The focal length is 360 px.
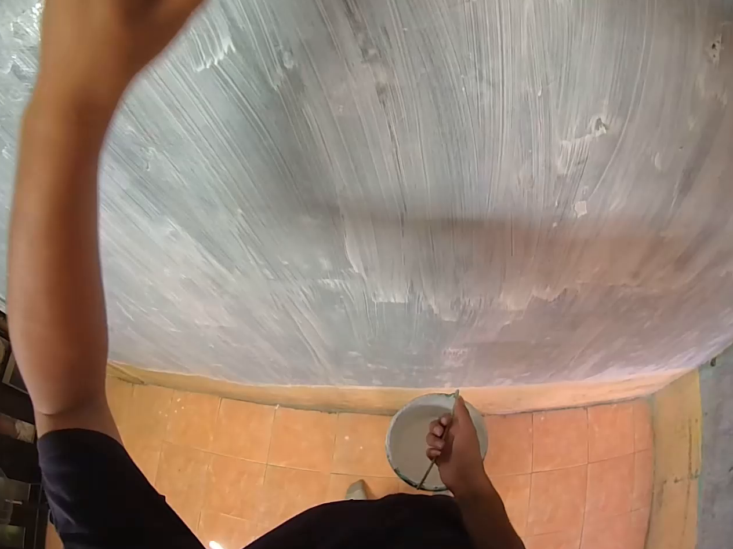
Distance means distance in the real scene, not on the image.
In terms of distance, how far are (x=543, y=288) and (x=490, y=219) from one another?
0.219m

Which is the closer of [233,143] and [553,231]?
[233,143]

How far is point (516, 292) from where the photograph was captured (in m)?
0.572

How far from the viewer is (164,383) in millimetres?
1567

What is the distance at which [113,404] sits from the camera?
157.0 cm

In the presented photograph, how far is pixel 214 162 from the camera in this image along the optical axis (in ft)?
1.166

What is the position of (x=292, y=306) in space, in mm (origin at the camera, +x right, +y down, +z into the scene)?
(-138, 59, 656)

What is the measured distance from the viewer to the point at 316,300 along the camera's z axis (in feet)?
2.058

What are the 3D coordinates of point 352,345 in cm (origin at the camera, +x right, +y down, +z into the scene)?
(-3.0, 16.3, 81.6)

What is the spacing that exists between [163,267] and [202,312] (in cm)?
19.4

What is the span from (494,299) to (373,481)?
115.1 cm

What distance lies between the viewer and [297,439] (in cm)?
149.2

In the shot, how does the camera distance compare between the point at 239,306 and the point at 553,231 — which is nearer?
the point at 553,231

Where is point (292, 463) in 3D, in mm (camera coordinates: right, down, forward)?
(-302, 852, 1419)

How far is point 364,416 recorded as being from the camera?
1.520m

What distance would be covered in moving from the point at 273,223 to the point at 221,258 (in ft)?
0.433

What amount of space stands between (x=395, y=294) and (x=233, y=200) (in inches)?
12.01

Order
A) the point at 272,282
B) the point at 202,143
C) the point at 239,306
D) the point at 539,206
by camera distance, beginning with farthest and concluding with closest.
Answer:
the point at 239,306, the point at 272,282, the point at 539,206, the point at 202,143

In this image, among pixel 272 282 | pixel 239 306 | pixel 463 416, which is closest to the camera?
pixel 463 416

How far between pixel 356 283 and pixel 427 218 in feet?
0.618

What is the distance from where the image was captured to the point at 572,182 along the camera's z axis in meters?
0.356

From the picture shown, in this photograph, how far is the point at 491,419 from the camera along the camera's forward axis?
148.6 cm
